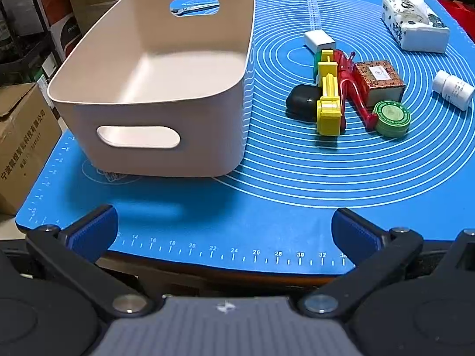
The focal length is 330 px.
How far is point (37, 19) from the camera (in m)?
1.013
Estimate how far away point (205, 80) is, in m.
0.467
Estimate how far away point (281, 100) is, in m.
0.420
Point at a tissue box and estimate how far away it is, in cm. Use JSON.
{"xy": [416, 22], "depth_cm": 45.6}
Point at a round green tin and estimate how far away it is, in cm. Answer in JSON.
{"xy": [392, 118], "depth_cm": 35.1}
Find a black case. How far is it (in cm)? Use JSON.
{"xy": [301, 103], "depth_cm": 38.2}
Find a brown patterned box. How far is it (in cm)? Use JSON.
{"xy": [378, 77], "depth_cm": 37.9}
